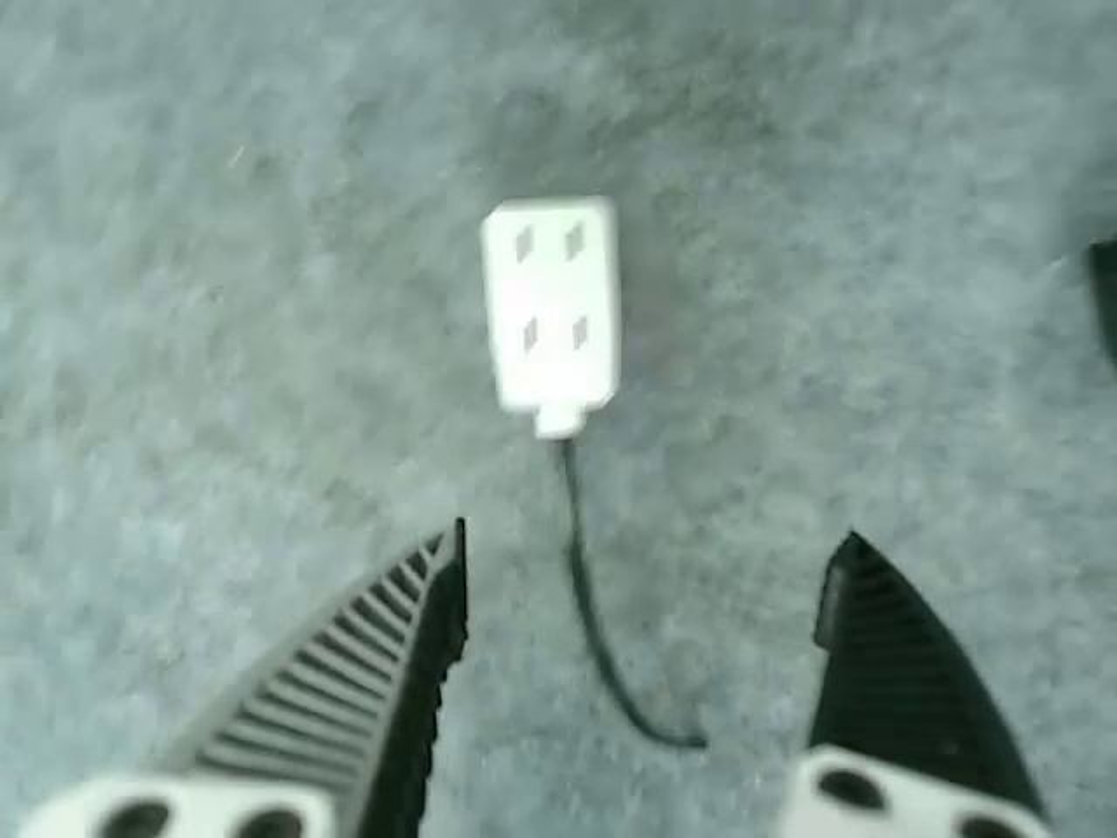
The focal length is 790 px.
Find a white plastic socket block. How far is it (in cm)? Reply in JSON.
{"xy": [552, 376], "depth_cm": 19.0}
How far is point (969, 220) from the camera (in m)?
0.180
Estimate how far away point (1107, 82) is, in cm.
16.6
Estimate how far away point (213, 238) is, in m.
0.188
